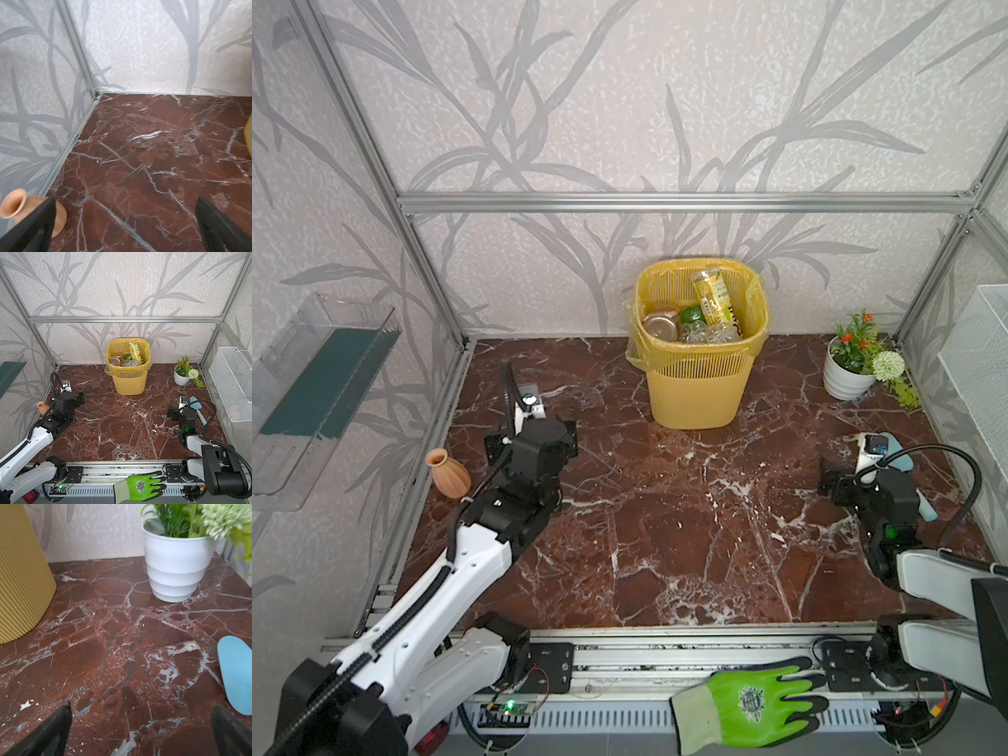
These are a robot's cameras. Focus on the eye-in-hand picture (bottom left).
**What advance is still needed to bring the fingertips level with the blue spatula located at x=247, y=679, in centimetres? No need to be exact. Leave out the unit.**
7

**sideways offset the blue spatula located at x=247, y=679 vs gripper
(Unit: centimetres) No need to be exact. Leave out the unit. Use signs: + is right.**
14

